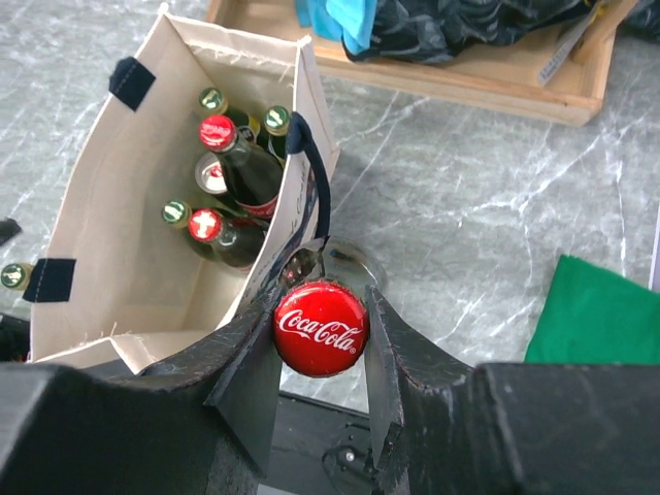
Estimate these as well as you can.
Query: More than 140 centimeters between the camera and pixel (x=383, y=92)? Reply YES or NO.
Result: NO
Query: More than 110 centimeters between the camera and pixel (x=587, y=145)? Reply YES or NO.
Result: NO
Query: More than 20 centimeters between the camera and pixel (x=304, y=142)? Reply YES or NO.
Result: YES
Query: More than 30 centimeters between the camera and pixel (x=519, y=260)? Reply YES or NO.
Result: YES
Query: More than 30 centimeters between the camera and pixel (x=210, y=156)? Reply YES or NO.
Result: YES
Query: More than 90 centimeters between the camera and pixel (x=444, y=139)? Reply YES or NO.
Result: NO
